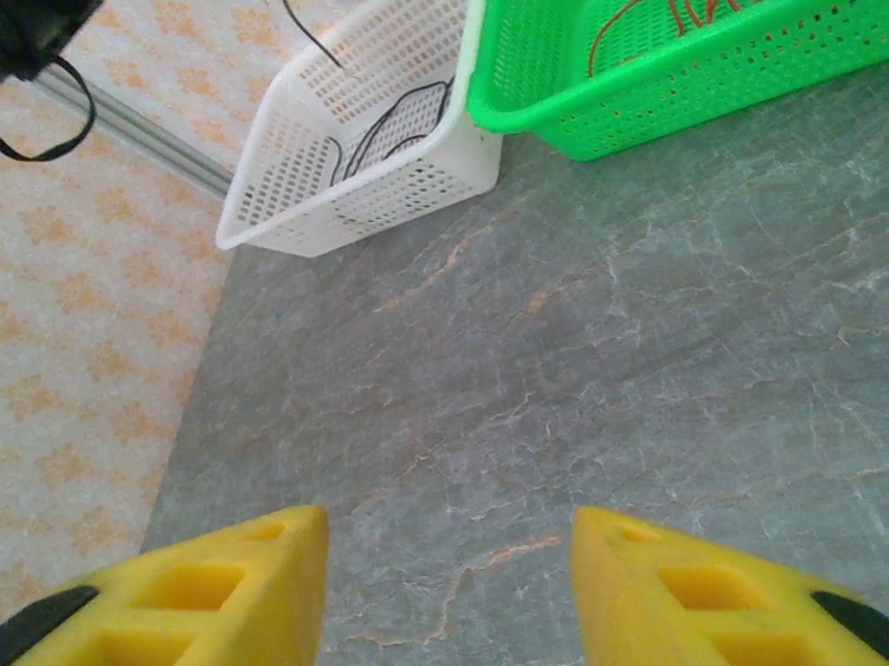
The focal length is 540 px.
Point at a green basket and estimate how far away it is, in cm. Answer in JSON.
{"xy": [667, 90], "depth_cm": 33.1}
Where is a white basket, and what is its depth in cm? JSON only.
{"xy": [299, 167], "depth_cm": 67.1}
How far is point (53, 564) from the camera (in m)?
0.655
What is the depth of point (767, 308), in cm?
30.2
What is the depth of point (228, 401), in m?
0.656
